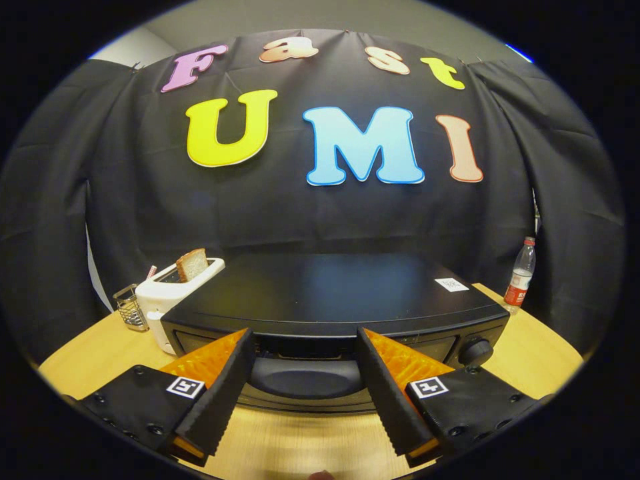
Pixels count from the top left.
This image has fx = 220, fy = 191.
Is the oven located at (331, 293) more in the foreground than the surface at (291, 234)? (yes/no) Yes.
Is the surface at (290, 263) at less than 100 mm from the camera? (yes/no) No.
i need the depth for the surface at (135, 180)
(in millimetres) I'd estimate 522 mm.
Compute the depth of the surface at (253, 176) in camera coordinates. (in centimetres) Around 58.2 cm.
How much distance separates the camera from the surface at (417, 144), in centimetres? I'd estimate 60.2 cm.
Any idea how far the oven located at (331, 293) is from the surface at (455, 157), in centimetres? Close to 73.4 cm.
